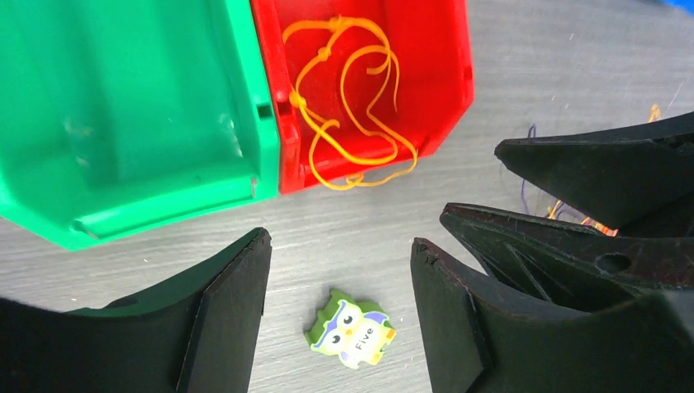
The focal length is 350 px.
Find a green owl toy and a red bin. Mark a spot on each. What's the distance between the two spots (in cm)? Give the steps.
Green owl toy: pixel (350, 333), depth: about 29.4 cm
Red bin: pixel (422, 24), depth: about 22.3 cm
Gap across the image: about 22.7 cm
Depth gap = 29.4 - 22.3 = 7.1 cm
Total distance = sqrt(gap across the image^2 + depth gap^2) = sqrt(22.7^2 + 7.1^2) = 23.8 cm
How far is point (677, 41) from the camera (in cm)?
39.1
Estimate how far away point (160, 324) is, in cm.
6.0
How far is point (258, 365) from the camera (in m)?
0.289
